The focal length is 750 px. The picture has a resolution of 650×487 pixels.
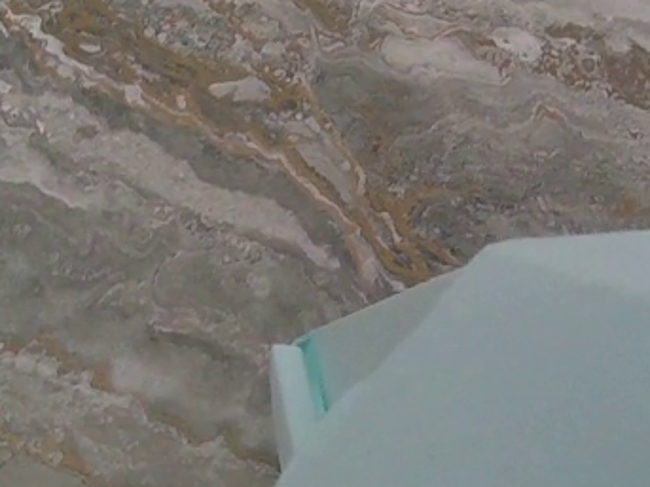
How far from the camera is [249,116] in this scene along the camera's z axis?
0.702 feet

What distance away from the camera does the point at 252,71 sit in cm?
21.9

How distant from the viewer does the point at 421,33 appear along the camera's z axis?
236 mm

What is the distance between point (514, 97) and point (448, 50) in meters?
0.026

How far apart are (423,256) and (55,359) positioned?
96mm

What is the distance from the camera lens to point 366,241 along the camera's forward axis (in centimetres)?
20.6

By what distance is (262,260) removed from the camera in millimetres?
199

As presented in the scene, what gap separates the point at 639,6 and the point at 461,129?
0.096 metres

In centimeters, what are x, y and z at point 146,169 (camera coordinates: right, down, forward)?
(-4.6, -1.9, 20.3)

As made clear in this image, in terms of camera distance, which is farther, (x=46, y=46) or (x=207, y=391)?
(x=46, y=46)

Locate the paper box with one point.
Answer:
[575, 472]

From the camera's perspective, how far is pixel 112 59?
21.3 cm

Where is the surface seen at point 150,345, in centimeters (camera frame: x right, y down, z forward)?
(-4.1, 2.5, 18.6)

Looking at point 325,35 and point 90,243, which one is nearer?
point 90,243

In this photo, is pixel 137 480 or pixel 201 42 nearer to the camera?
pixel 137 480

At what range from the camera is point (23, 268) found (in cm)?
18.8

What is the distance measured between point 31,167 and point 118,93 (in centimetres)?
3.0

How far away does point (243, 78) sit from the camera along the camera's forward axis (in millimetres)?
218
